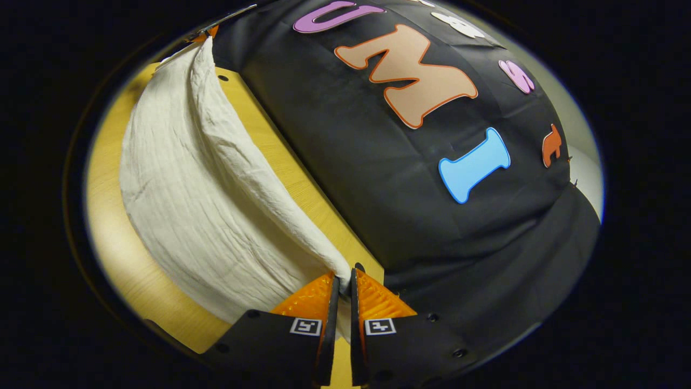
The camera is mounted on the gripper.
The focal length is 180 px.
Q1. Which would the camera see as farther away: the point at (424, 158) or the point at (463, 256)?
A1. point at (463, 256)

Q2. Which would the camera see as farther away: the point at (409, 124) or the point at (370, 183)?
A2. point at (370, 183)

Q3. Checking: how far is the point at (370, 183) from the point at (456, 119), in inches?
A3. 13.1

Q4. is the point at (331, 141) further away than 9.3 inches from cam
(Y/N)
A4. Y

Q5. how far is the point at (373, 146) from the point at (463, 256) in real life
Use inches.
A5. 24.3

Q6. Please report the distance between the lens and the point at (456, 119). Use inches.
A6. 13.9

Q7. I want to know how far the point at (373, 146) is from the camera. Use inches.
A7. 17.2

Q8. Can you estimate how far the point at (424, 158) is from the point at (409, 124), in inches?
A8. 4.3

